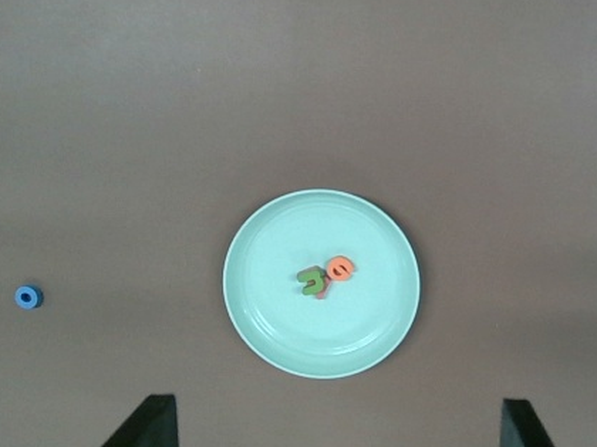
1. please estimate depth for the green plate @ (270,315)
58.2 centimetres.
2. Relative to my gripper, is the green plate @ (270,315) on the left or the right?
Left.
